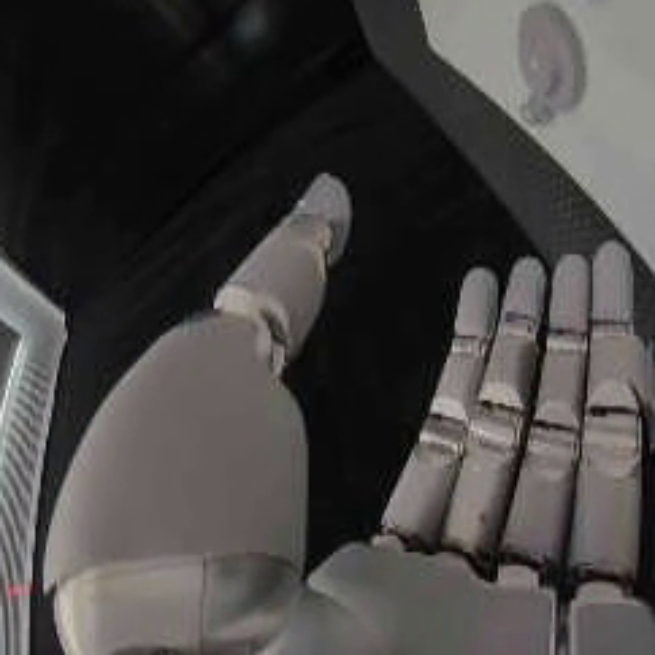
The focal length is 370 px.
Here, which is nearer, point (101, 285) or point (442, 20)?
point (442, 20)

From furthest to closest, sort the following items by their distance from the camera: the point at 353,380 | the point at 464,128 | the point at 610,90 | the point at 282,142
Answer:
the point at 282,142
the point at 353,380
the point at 464,128
the point at 610,90

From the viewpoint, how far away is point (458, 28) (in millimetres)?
310

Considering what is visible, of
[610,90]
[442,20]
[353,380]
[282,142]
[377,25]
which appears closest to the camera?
[610,90]

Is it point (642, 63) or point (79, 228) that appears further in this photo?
point (79, 228)

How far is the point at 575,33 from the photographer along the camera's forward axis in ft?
0.54

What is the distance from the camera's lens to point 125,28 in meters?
1.02

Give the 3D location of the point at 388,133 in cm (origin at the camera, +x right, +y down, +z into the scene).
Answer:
(21.7, -57.2, 127.8)

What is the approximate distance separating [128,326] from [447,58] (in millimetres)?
1661

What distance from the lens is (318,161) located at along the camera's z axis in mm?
1394

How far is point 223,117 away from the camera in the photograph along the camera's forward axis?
144.8 centimetres

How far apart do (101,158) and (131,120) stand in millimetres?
206

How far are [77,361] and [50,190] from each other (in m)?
0.76

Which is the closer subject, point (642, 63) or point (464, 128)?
point (642, 63)

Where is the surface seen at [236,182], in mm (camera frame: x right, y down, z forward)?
(-417, -527, 1618)

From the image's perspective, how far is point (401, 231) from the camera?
104.4 cm

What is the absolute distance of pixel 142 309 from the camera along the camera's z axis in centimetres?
160.9

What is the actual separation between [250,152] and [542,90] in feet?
5.29

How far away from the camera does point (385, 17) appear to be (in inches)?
19.95

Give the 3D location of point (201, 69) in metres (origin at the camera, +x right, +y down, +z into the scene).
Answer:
(-0.492, -0.789, 1.250)

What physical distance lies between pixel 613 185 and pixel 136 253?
205.1 centimetres

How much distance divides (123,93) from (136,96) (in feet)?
0.18

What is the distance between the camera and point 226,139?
5.044 feet
